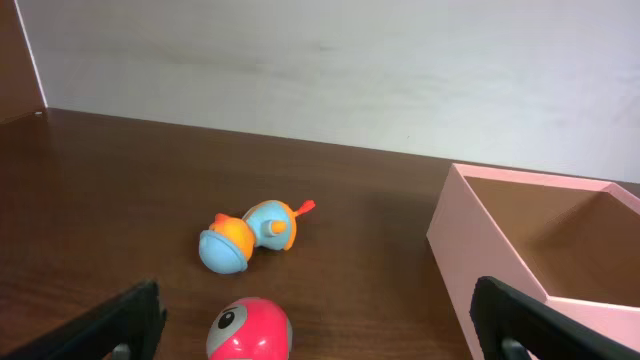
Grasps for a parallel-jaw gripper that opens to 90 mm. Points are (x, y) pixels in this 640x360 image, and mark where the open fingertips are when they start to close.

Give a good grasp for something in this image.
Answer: [[238, 216], [307, 245]]

